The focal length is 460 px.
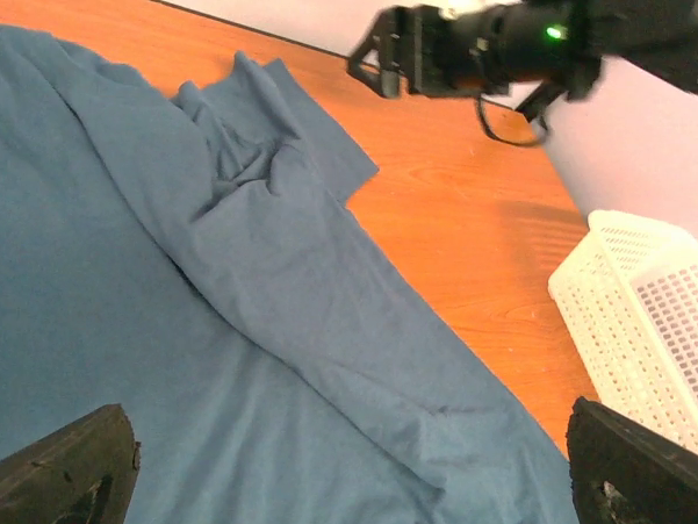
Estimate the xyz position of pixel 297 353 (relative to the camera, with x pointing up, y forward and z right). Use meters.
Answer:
(-0.071, 0.353, -0.040)

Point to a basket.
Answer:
(654, 323)

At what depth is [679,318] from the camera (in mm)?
628

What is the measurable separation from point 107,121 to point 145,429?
0.254 m

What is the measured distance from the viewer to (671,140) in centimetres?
68.0

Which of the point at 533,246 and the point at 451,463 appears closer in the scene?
the point at 451,463

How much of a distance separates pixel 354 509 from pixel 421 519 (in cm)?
5.7

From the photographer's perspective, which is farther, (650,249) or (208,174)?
(650,249)

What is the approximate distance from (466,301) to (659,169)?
443mm

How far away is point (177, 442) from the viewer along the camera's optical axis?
280mm

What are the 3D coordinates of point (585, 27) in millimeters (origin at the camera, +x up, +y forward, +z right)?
(147, 285, 148)

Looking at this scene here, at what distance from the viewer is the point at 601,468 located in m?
0.080

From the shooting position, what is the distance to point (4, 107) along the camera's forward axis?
0.336 metres

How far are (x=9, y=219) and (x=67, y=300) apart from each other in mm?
70

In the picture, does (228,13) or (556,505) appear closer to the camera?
(556,505)

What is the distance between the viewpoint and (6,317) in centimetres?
26.8

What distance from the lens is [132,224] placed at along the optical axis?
0.341 metres

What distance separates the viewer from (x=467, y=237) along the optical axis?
549 millimetres
